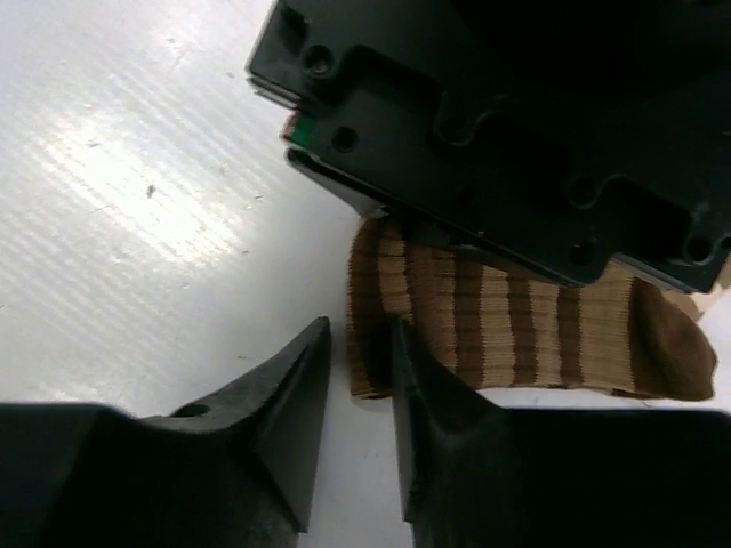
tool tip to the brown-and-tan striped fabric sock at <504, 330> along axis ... 1.0 cm
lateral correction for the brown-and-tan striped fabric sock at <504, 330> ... right
